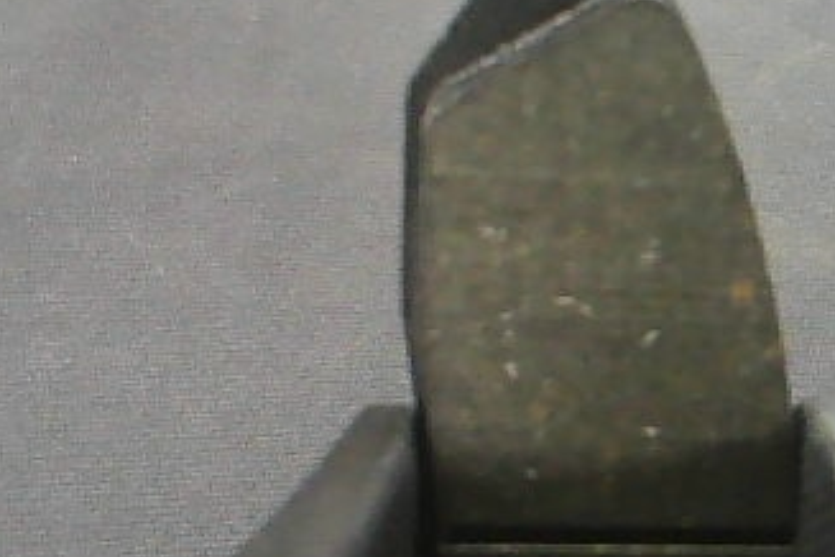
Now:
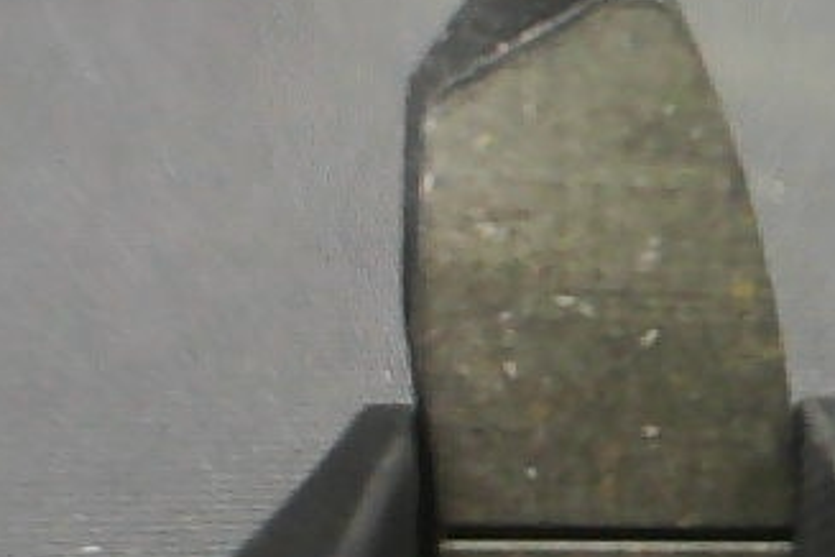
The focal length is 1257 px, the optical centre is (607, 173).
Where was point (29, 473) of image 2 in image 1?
out of view
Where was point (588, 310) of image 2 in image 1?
moved
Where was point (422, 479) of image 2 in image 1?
on the gripper
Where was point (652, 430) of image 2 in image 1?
moved
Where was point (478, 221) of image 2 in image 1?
moved
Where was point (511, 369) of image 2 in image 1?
moved
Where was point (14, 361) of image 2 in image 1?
[86, 497]
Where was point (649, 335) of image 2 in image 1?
moved
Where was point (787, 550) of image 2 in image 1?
moved
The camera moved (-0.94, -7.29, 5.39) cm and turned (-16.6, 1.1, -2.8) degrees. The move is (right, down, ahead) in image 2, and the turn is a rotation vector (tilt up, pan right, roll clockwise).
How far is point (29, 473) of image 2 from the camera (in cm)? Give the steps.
Match in image 1: out of view, so can't triangulate
Depth by eye ≈ 32.3 cm
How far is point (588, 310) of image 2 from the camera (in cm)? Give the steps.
Match in image 1: it moved, so can't triangulate
Depth by eye ≈ 11.3 cm
